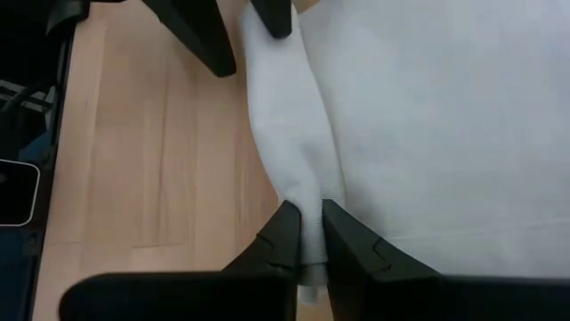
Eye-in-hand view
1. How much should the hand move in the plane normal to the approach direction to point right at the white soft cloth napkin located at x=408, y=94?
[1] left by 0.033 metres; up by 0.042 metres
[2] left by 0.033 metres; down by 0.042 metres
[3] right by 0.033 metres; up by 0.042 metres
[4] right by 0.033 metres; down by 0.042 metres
3
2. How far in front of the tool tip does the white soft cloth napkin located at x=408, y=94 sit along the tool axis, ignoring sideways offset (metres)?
0.007 metres
